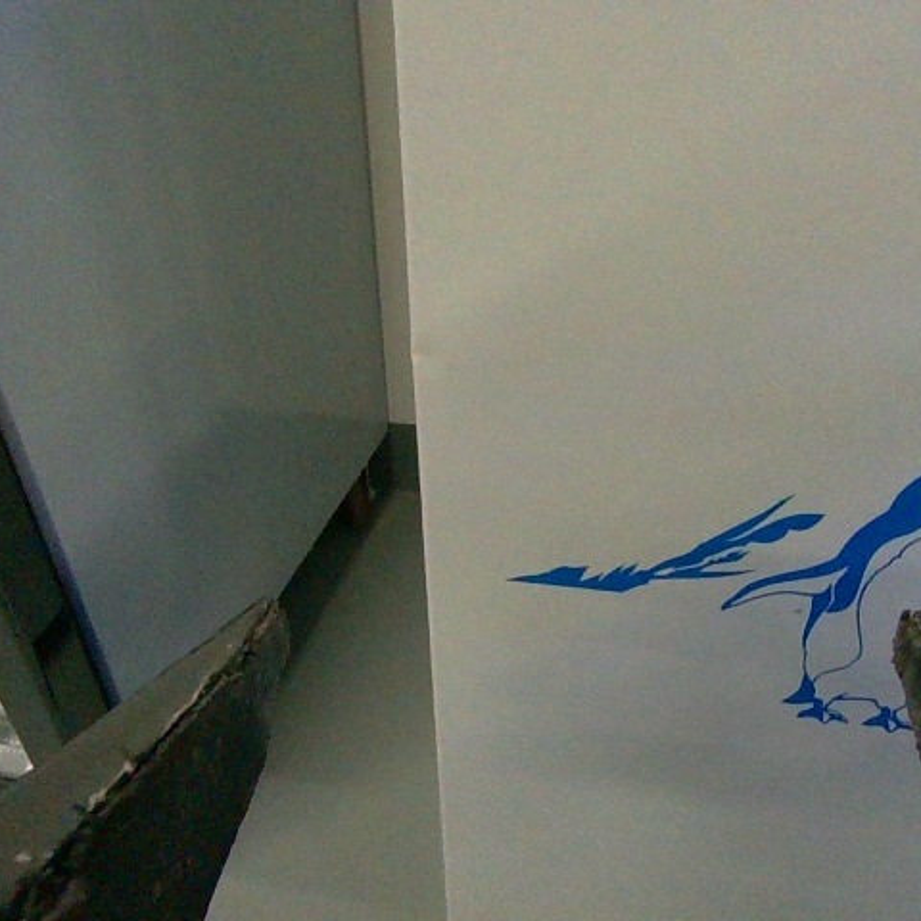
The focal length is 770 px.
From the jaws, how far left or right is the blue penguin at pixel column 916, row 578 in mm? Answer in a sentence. The lateral shift required before the jaws line up with the blue penguin at pixel column 916, row 578 is 138 millimeters to the right.
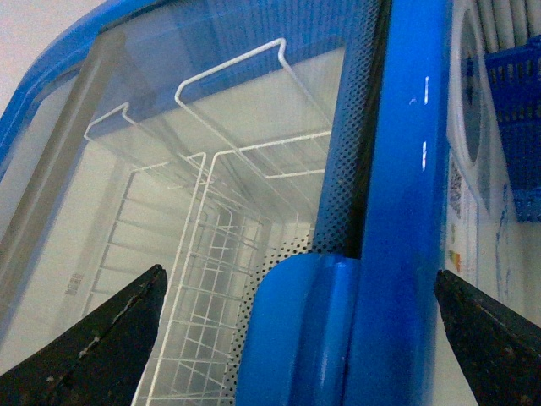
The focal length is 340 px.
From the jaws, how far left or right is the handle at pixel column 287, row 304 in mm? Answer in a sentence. The lateral shift required before the jaws line up with the handle at pixel column 287, row 304 is 2 millimeters to the left.
